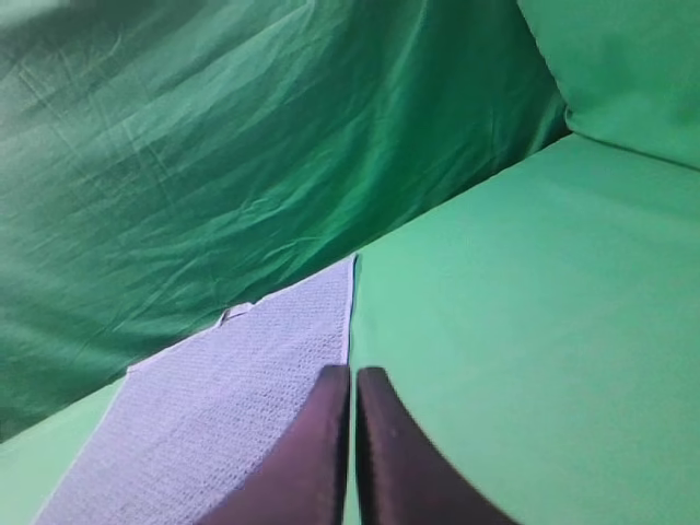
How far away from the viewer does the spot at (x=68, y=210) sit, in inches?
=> 30.5 in
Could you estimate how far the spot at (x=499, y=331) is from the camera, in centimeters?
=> 42.5 cm
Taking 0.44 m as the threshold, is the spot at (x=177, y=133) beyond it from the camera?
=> yes
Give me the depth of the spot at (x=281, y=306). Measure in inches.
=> 28.1 in
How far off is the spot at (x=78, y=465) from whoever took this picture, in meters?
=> 0.653 m
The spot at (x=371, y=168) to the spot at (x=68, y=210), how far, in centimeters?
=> 43.5 cm
